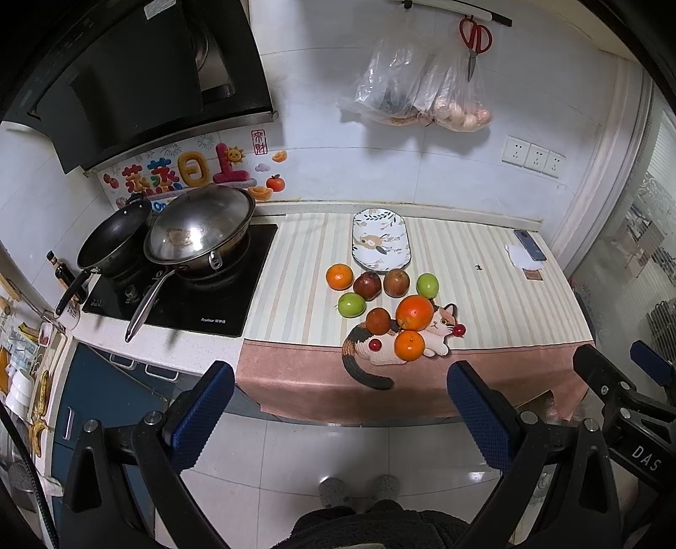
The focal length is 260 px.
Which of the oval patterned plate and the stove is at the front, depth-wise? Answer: The stove.
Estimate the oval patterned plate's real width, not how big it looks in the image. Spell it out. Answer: Sixteen centimetres.
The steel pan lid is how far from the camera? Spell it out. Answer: Fifty-five centimetres.
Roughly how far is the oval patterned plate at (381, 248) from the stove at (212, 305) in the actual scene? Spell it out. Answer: Forty-seven centimetres.
